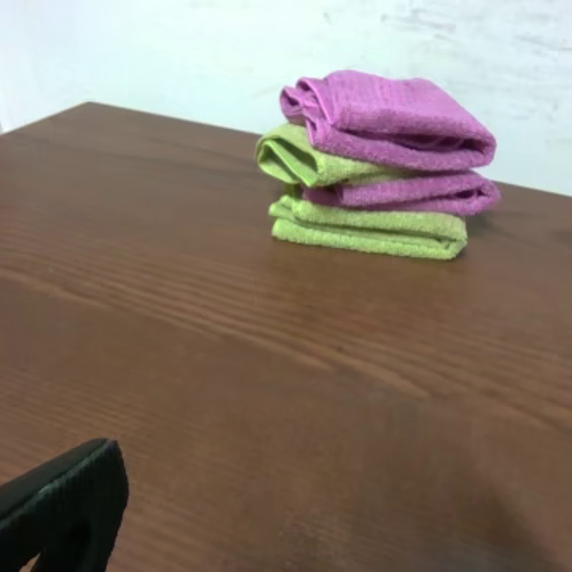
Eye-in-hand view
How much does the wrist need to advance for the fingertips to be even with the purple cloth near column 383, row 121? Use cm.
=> 31.1
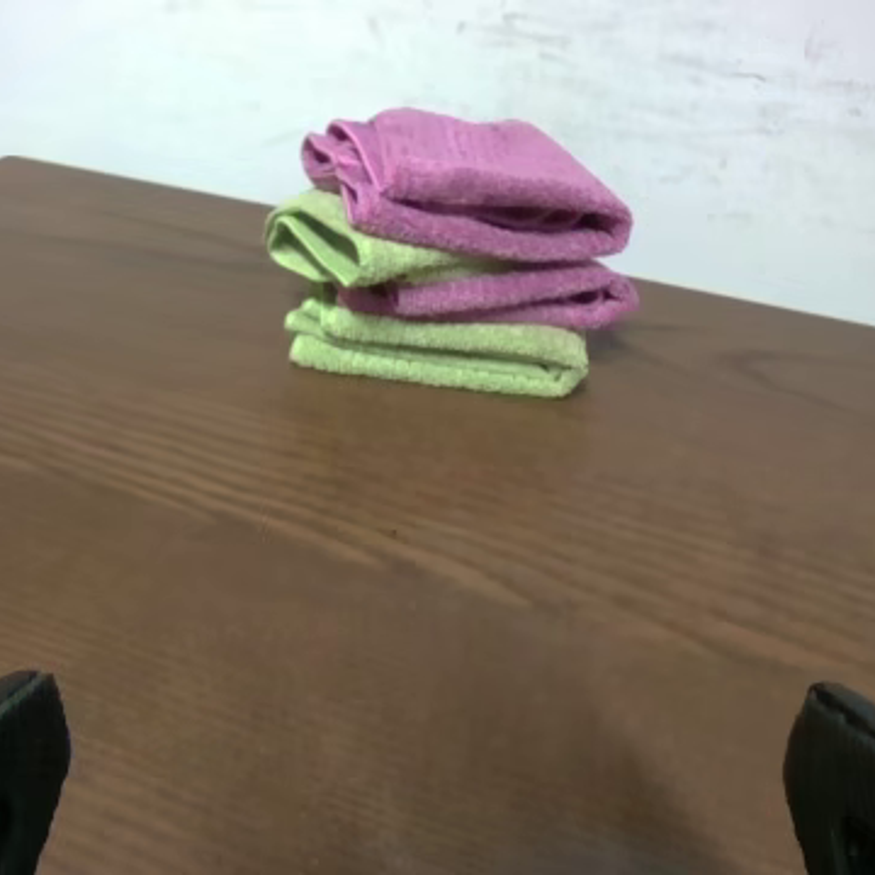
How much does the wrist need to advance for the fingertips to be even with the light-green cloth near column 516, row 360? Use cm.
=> 33.1
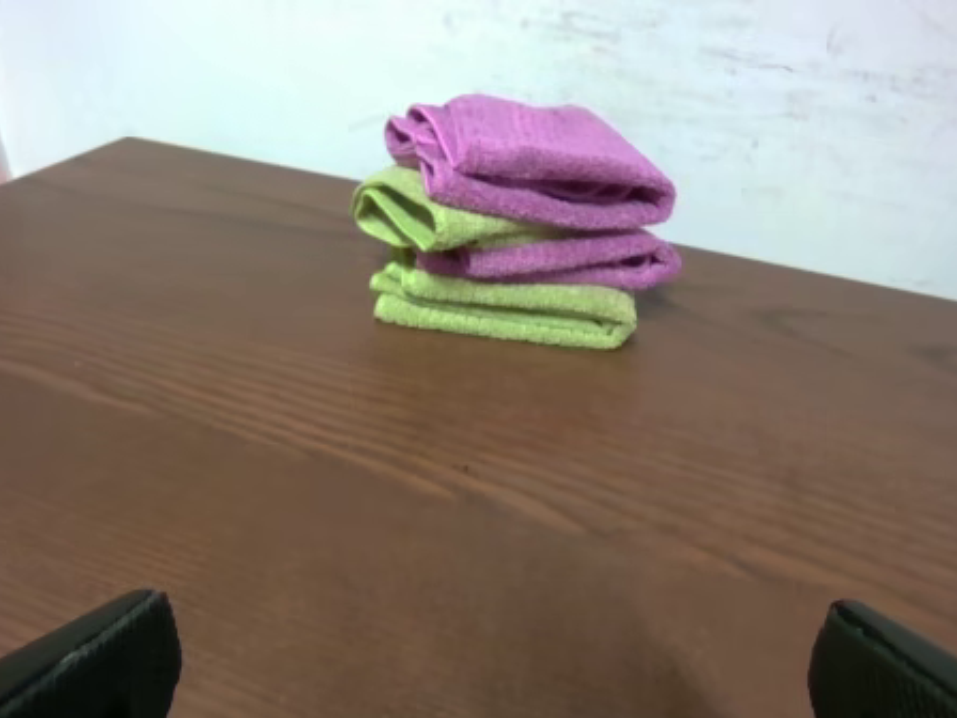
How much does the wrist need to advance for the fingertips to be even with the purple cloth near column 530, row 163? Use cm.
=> 31.3
